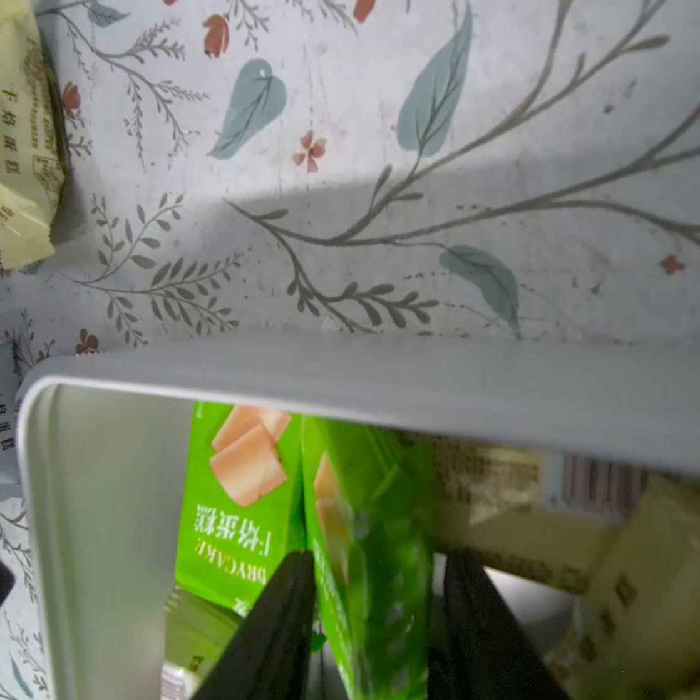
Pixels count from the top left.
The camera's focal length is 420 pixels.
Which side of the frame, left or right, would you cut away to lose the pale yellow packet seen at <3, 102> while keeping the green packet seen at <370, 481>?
Left
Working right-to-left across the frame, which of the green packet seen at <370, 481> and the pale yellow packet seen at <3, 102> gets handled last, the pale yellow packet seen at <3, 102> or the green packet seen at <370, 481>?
The pale yellow packet
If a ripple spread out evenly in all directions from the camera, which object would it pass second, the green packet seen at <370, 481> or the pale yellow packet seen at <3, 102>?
The pale yellow packet
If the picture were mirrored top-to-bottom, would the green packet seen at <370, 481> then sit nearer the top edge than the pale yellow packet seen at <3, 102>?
Yes
